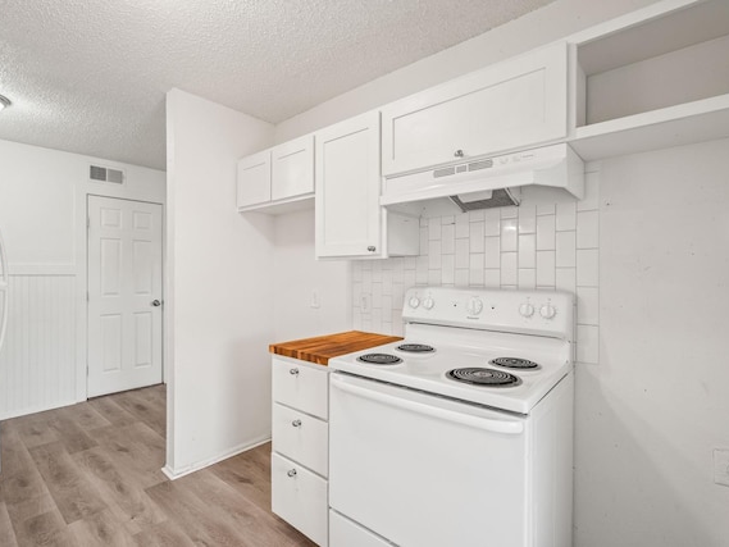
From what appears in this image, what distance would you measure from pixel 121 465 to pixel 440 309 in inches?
92.4

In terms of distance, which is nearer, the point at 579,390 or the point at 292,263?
the point at 579,390

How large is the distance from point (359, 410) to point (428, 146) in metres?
1.17

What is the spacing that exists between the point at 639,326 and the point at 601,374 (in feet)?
0.81

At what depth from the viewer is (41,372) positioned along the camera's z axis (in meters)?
3.46

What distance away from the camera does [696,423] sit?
1386 mm

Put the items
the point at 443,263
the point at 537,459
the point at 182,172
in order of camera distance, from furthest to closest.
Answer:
the point at 182,172, the point at 443,263, the point at 537,459

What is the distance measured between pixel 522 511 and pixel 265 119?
2.91 m

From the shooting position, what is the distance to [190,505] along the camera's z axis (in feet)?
6.74

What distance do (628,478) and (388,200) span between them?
1.51 m

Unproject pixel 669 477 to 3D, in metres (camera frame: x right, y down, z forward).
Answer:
(1.14, 0.76, 1.43)

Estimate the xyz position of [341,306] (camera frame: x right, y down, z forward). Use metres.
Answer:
(-0.16, 0.23, 2.54)

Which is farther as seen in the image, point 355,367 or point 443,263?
point 443,263

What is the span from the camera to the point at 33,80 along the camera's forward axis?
228 centimetres

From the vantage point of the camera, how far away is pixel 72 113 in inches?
109

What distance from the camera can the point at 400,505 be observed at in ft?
4.41

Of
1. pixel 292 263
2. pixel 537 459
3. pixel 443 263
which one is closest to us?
pixel 537 459

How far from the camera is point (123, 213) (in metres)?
3.99

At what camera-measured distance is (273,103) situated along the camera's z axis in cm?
265

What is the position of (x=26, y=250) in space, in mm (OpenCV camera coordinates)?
(-3112, -211, 3373)

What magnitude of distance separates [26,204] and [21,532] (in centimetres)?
284

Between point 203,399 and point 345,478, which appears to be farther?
point 203,399

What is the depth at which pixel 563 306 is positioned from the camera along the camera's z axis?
156 cm
